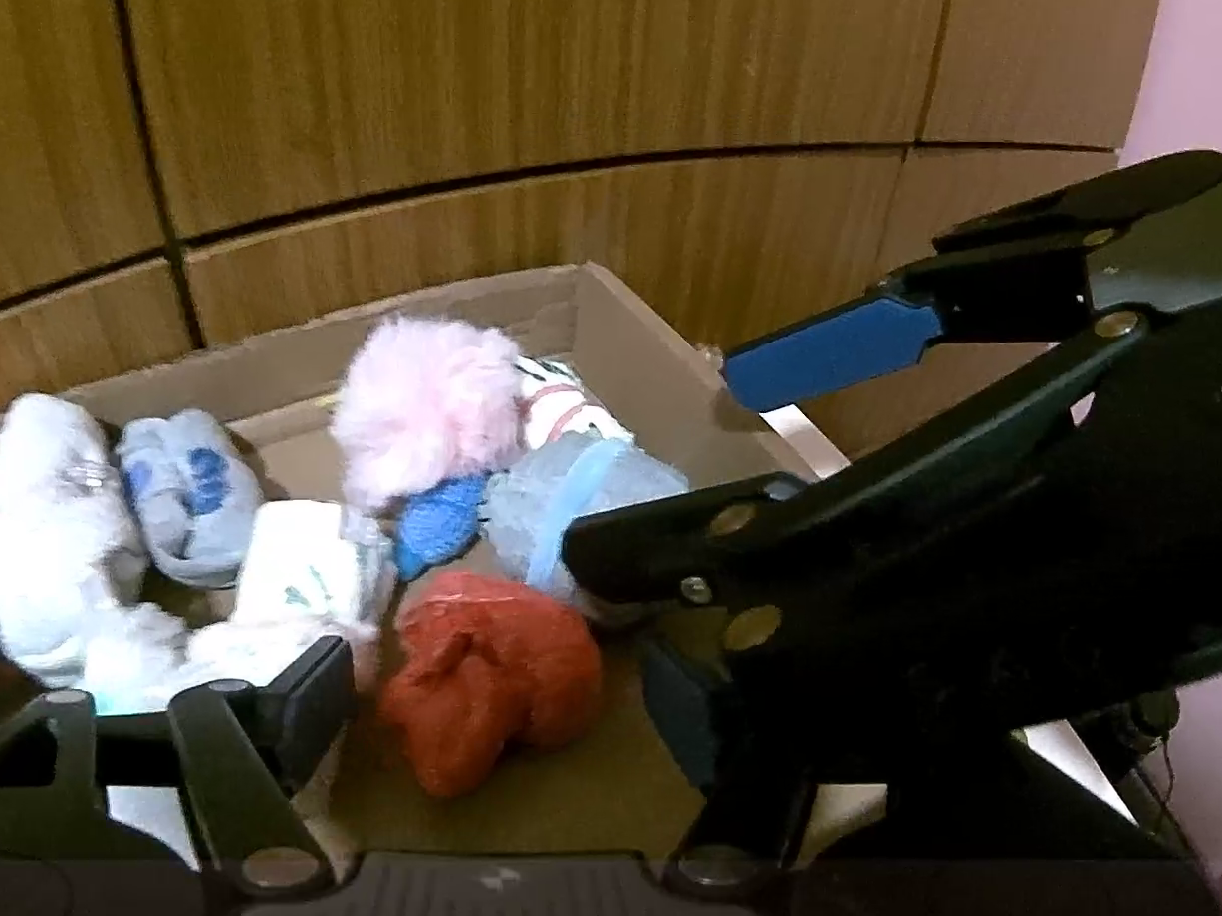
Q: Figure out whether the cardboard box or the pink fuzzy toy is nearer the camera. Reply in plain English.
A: That's the cardboard box.
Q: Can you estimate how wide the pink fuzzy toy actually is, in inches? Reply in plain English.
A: About 2.0 in.
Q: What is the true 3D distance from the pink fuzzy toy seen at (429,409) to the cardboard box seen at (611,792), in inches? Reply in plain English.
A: About 4.3 in, straight-line.
